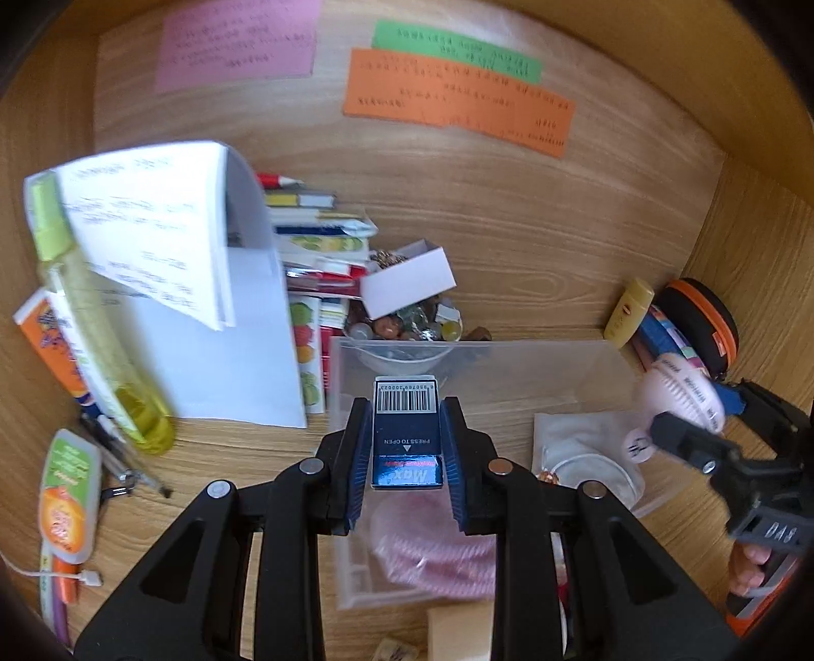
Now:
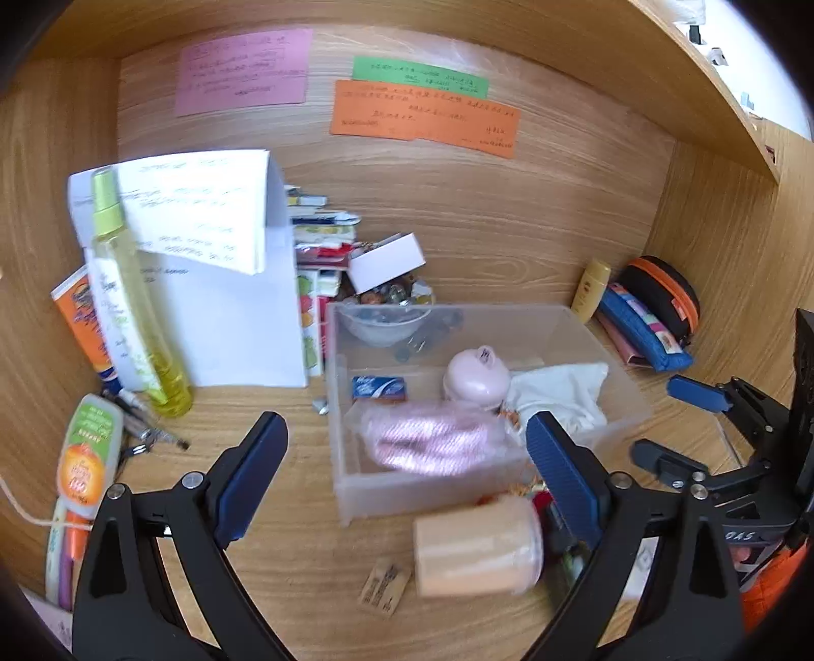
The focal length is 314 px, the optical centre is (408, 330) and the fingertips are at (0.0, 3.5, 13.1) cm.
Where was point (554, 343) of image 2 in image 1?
[589, 379]
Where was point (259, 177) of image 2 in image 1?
[213, 186]
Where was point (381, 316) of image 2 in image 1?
[397, 350]
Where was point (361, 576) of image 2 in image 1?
[365, 652]
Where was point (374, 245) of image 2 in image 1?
[393, 256]
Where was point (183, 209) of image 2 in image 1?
[128, 229]
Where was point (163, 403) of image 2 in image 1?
[141, 442]
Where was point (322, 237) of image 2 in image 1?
[324, 256]
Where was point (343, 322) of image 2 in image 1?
[352, 354]
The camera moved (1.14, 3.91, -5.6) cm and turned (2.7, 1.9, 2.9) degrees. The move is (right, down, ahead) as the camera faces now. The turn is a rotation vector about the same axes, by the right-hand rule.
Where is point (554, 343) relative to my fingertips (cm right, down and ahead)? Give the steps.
In image 1: (589, 379)
Lens distortion: too large to triangulate
Depth ~ 33.4 cm
Right of the camera ~ 16.9 cm
Down from the camera ~ 1.5 cm
From the fingertips = (right, down, depth) - fingertips = (16.9, 1.5, 33.4) - (0.0, 3.5, 13.1) = (16.9, -2.0, 20.3) cm
Is that point where the fingertips would close? no
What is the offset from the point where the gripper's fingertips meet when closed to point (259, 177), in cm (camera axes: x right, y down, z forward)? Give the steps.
In image 1: (213, 186)
Lens distortion: large, but it mostly cancels out here
Corrected for the turn = (213, 186) rotated by (-2.7, -1.9, -2.9) degrees = (196, 211)
Parallax in x = 196 - 259 = -63 px
Pixels from centre = 196 - 408 = -212 px
Depth = (focal length * move right - pixels from centre * move ahead) / parallax = (314 * 1.14 - (-212) * (-5.6)) / (-63) = (357.96 - 1187.2) / (-63) = -829.24 / (-63) = 13.2 cm
Right of the camera ~ -7.5 cm
Down from the camera ~ -7.7 cm
From the fingertips = (right, down, depth) - fingertips = (-7.5, -7.7, 13.2) - (0.0, 3.5, 13.1) = (-7.5, -11.2, 0.1) cm
Is that point where the fingertips would close? no
